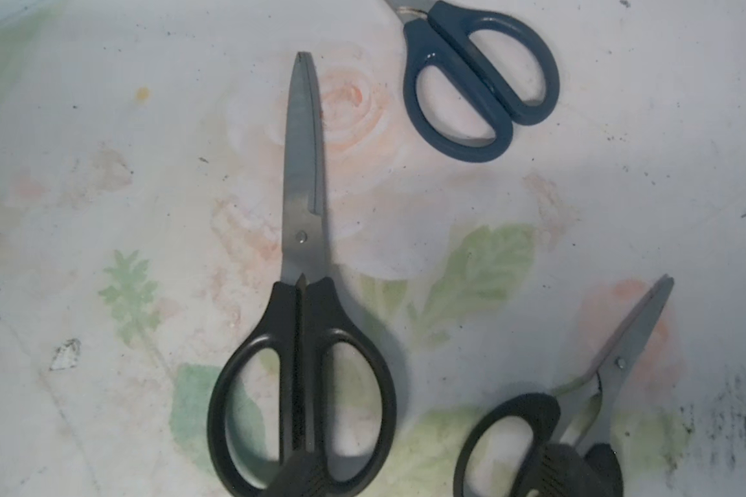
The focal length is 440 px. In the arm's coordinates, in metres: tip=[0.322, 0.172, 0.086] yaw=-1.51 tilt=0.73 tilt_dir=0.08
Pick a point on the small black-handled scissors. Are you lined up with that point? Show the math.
Small black-handled scissors: at (304, 324)
Spot straight below the gripper: (421, 409)
Gap right in the image ≈ -0.045 m
Gap up in the image ≈ 0.028 m
Image right, in the arm's axes = (cos(yaw), sin(yaw)) = (cos(-1.51), sin(-1.51)) = (0.061, -0.998)
Image up, in the arm's axes = (-sin(yaw), cos(yaw)) = (0.998, 0.061)
Move = gap right × image right + gap up × image up = -0.045 × (0.061, -0.998) + 0.028 × (0.998, 0.061) = (0.025, 0.047) m
New position = tip + move = (0.322, 0.172) + (0.025, 0.047) = (0.347, 0.219) m
Distance to move = √(0.025² + 0.047²) = 0.053 m
Lined up (within 0.02 m)? 0.053 ≥ 0.02, so no
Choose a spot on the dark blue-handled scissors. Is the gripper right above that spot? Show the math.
Dark blue-handled scissors: at (441, 25)
Spot straight below the gripper: (421, 409)
Gap right in the image ≈ 0.008 m
Gap up in the image ≈ 0.152 m
Image right, in the arm's axes = (cos(yaw), sin(yaw)) = (cos(-1.51), sin(-1.51)) = (0.061, -0.998)
Image up, in the arm's axes = (-sin(yaw), cos(yaw)) = (0.998, 0.061)
Move = gap right × image right + gap up × image up = 0.008 × (0.061, -0.998) + 0.152 × (0.998, 0.061) = (0.152, 0.001) m
New position = tip + move = (0.322, 0.172) + (0.152, 0.001) = (0.474, 0.173) m
Distance to move = √(0.152² + 0.001²) = 0.152 m
Lined up (within 0.02 m)? 0.152 ≥ 0.02, so no
